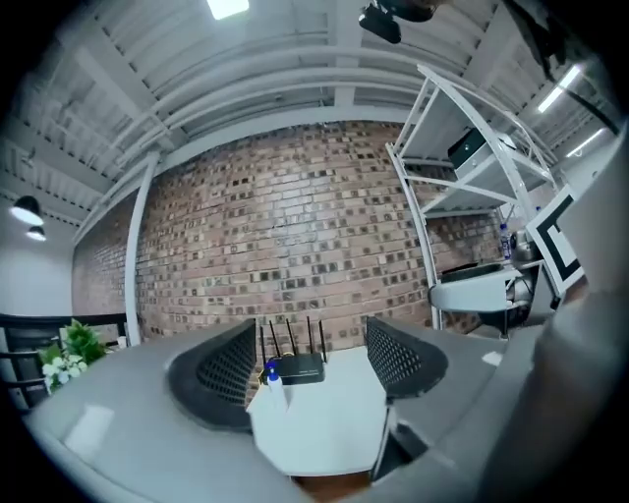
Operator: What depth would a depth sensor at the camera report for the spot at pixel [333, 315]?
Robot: 742 mm
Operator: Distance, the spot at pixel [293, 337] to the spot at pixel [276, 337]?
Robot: 93 mm
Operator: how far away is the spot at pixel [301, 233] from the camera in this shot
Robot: 836 mm
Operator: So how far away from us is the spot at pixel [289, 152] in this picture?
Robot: 955 mm
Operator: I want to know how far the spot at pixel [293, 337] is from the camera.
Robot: 727 mm
